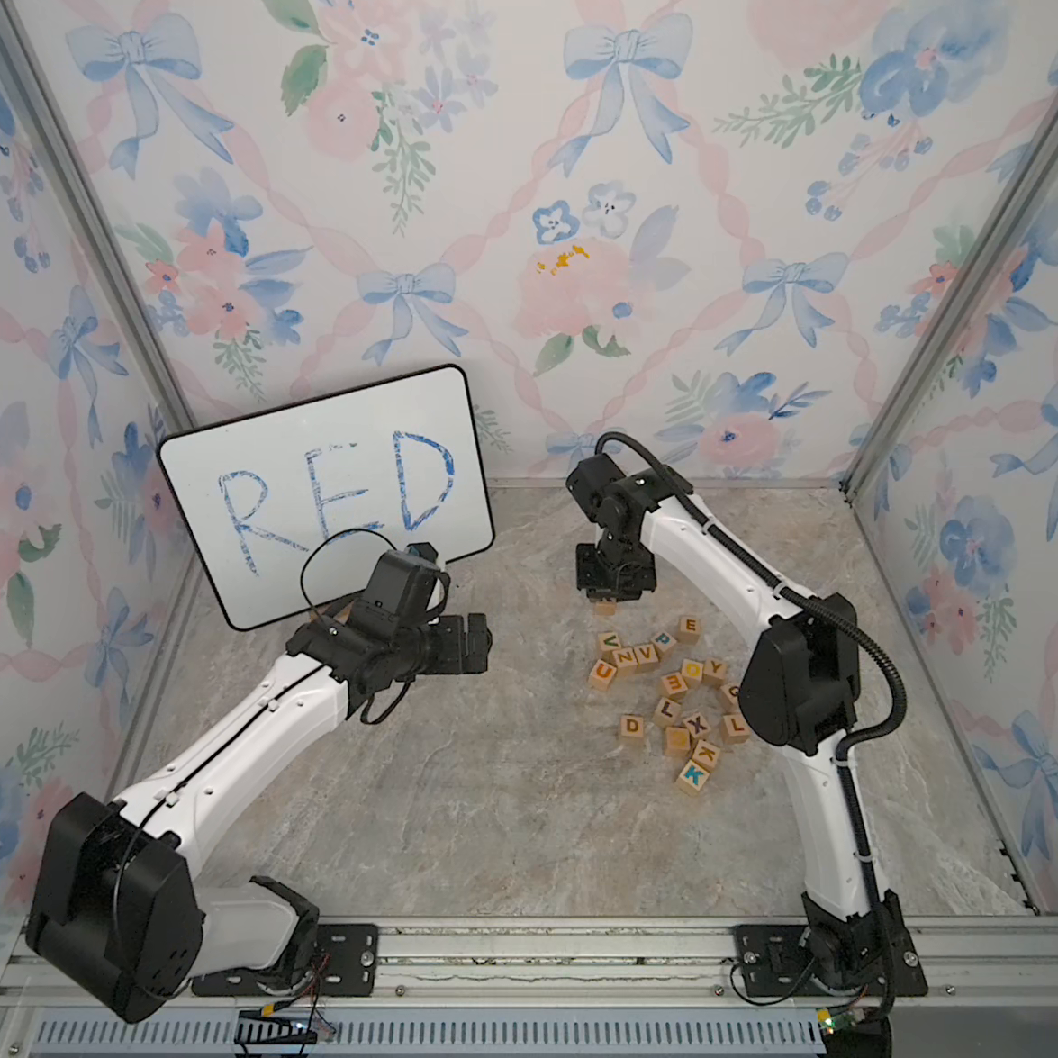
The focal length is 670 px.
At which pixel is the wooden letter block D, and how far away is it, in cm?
(631, 724), 91.5 cm
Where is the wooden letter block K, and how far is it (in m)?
(693, 776), 0.872 m
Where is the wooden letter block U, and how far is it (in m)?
(601, 675), 0.961 m
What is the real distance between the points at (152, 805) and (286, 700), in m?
0.118
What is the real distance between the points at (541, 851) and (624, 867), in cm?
10.3
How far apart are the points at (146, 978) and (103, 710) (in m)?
0.622
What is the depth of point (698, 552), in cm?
65.6
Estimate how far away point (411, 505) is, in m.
0.996
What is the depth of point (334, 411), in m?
0.887
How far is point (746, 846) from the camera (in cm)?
84.4
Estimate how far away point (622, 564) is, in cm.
80.1
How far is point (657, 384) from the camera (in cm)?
111.2
